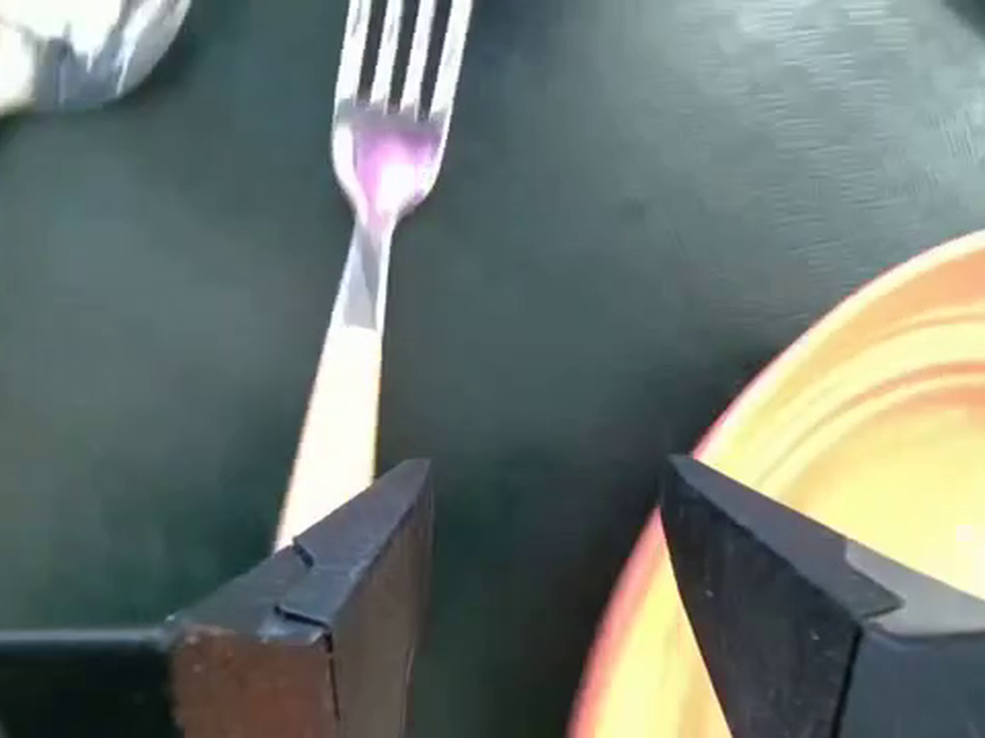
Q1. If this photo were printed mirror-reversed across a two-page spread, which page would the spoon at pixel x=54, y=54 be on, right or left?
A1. Right.

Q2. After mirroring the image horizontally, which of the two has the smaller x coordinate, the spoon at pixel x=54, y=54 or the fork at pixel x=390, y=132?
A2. The fork.

